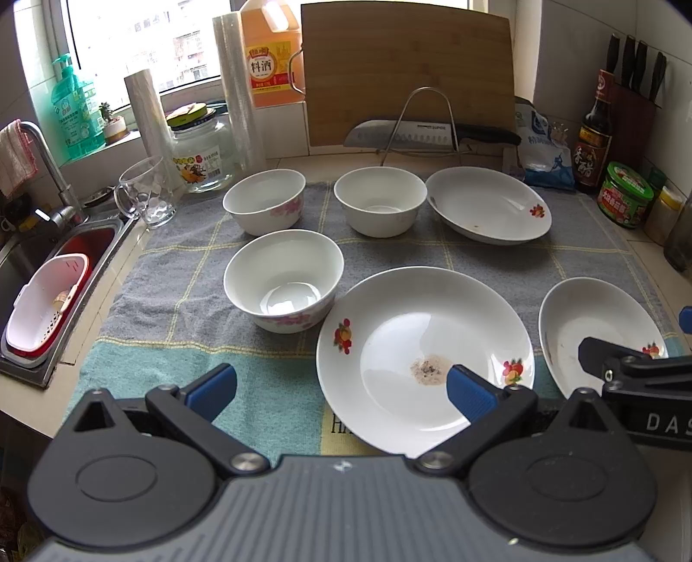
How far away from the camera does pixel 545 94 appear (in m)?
0.44

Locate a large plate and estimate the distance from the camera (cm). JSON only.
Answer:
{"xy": [426, 359], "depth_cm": 27.2}

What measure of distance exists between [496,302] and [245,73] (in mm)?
484

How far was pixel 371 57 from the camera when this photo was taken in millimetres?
403

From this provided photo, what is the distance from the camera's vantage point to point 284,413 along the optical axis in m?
0.25

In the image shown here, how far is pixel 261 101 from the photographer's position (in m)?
0.50

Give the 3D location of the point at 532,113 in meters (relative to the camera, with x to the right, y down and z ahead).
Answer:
(0.338, -0.317, 0.437)

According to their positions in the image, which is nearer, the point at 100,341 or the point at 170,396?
the point at 170,396

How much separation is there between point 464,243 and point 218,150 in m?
0.41

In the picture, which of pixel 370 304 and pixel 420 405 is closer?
pixel 420 405

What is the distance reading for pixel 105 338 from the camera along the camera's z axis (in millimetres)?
303

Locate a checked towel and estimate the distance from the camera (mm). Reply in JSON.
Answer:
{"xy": [173, 276], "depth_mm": 375}

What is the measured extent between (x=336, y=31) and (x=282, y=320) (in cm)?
44.3

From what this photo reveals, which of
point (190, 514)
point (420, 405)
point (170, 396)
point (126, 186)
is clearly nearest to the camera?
point (190, 514)

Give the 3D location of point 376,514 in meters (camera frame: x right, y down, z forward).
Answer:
(0.006, 0.038, 0.045)

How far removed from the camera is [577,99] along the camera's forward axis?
0.43 metres

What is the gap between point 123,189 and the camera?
0.43 m

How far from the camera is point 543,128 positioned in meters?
0.44

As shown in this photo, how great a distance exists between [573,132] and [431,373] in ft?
1.95
